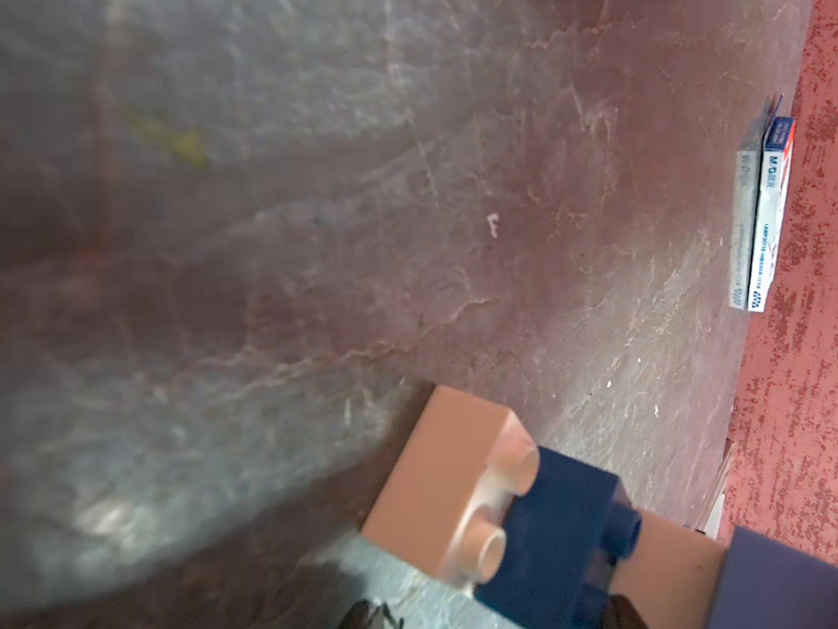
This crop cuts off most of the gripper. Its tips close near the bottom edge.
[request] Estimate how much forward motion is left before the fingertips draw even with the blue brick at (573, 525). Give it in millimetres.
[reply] Close to 10 millimeters.
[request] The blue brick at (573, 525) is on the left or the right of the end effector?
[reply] The answer is right.
